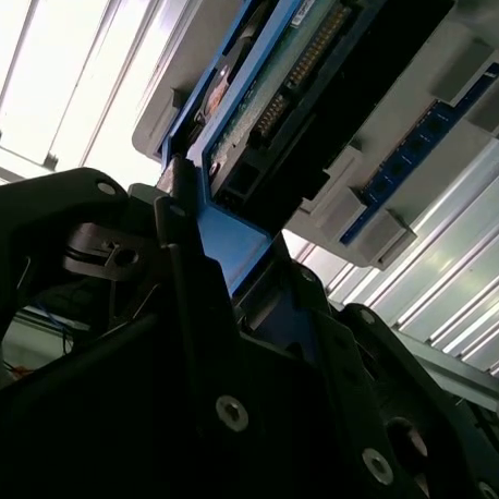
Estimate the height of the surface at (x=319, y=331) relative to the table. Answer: 21.0 cm
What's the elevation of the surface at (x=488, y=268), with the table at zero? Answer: 0.0 cm
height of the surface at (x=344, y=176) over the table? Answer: 1.7 cm
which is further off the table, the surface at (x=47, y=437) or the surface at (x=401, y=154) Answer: The surface at (x=47, y=437)
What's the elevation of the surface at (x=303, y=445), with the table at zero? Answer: 23.6 cm
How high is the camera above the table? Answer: 28.0 cm
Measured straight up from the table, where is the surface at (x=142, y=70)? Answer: 0.0 cm
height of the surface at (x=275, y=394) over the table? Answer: 22.7 cm
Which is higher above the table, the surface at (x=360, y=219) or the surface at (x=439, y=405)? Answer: The surface at (x=439, y=405)
